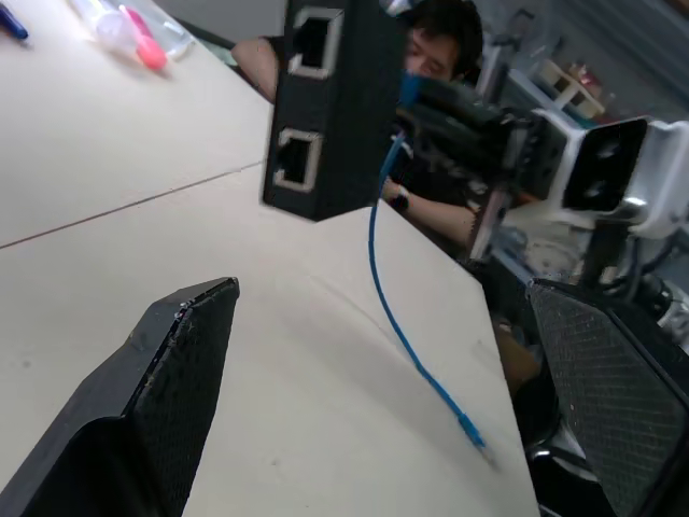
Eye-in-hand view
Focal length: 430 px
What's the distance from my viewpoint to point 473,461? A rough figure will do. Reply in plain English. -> Its depth is about 316 mm.
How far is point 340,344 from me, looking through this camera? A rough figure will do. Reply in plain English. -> Somewhere near 319 mm.
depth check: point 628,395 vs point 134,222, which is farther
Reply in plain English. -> It's point 134,222.
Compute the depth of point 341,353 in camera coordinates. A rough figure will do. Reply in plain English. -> About 310 mm.
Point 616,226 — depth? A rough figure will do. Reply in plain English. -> Its depth is about 206 mm.
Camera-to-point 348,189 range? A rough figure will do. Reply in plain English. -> Approximately 131 mm.
